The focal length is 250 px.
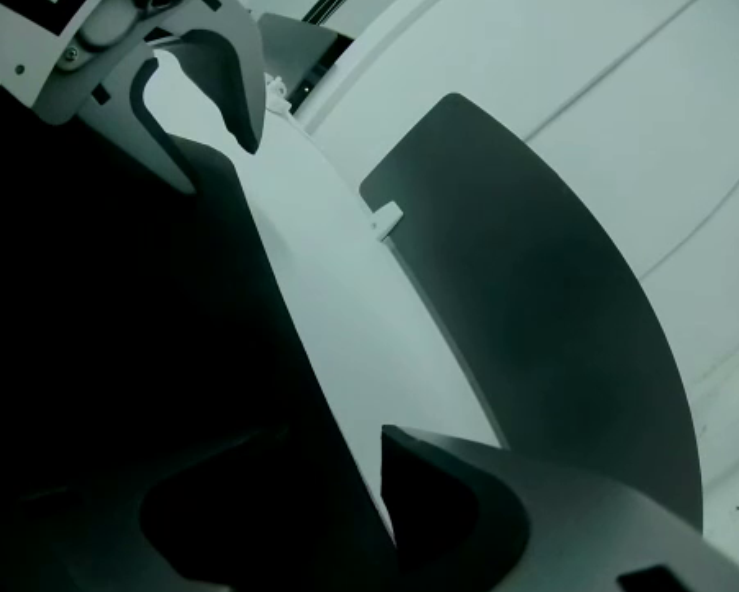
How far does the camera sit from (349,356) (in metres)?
0.217

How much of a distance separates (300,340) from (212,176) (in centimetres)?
17.6

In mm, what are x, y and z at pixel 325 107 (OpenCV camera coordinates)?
(-116, -584, 653)

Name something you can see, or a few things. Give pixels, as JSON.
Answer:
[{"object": "mat", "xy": [81, 341]}]

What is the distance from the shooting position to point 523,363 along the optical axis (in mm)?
320

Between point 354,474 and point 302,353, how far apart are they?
0.089 meters

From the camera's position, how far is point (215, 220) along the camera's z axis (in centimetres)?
16.6

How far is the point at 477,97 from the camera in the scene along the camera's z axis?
0.453 meters

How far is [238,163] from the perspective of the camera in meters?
0.263

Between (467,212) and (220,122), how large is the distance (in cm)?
40.6

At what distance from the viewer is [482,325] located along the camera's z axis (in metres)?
0.353

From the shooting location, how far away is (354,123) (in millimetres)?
617

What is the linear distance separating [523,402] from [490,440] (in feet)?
0.246

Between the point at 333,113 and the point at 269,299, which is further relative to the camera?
the point at 333,113

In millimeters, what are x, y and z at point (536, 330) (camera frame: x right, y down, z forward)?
(227, 45, 311)

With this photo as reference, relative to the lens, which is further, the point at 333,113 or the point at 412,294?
the point at 333,113

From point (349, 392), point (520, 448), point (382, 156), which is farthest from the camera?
point (382, 156)

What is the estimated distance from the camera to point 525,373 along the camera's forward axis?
0.318 meters
